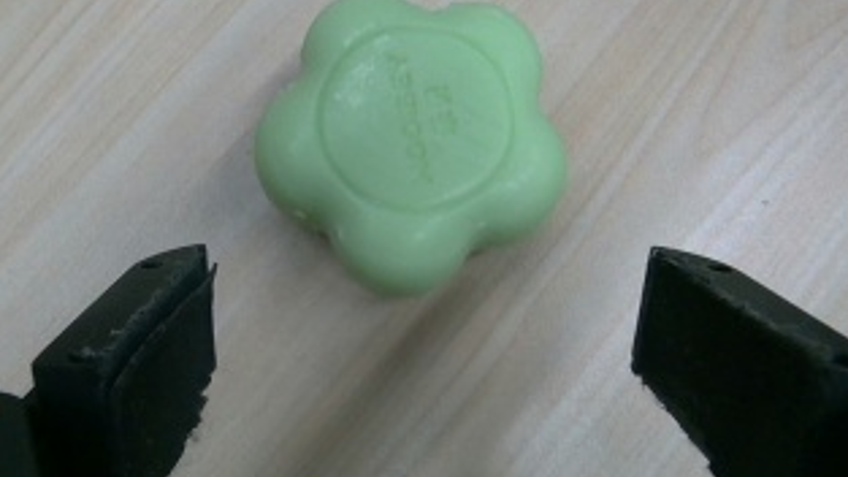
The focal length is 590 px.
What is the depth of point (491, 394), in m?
0.143
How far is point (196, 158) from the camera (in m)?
0.152
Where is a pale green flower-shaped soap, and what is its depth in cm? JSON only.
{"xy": [410, 153], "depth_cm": 11.5}
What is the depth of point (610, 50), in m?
0.156
